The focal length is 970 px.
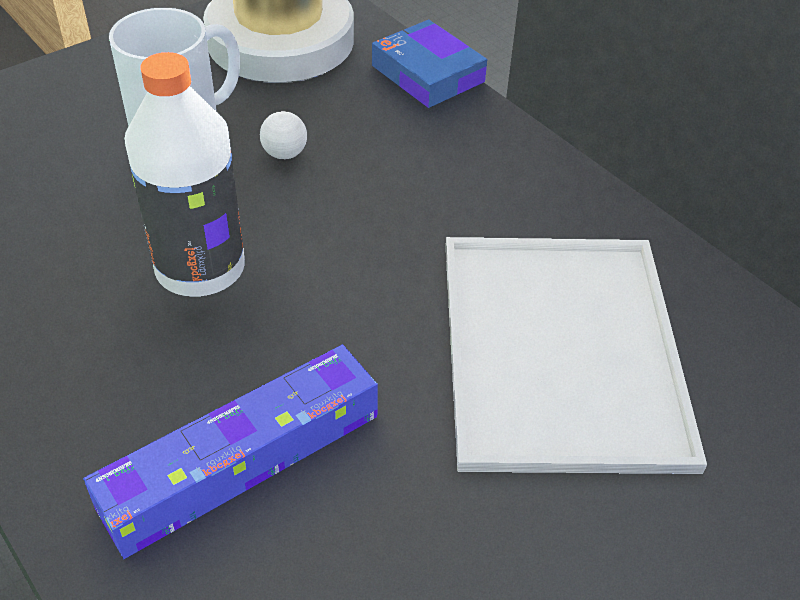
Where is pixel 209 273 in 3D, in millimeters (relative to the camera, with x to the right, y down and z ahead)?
(-139, -19, 707)

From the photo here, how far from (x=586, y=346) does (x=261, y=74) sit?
16.16 inches

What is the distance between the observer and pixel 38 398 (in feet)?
2.142

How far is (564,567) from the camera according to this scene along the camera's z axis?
0.578m

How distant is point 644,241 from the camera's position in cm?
75.7

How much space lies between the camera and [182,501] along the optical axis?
57.3cm

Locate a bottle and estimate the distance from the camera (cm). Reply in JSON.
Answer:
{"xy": [184, 182], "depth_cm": 64.1}

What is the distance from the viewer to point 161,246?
0.688 m

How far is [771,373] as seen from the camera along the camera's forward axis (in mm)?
684

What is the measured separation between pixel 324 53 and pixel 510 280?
0.310 m

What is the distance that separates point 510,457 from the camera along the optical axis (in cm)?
61.8

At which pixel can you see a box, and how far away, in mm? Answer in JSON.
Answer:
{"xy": [231, 449], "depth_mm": 585}

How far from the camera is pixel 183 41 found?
2.637ft

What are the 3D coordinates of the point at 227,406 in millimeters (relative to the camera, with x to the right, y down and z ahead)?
(-108, 67, 607)

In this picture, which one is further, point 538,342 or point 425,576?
point 538,342

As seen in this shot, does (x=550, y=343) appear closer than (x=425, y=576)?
No

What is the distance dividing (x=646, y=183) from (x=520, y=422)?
29.04 inches

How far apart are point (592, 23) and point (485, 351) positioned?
70.9cm

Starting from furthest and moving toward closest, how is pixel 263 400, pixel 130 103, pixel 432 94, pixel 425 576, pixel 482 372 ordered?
pixel 432 94
pixel 130 103
pixel 482 372
pixel 263 400
pixel 425 576
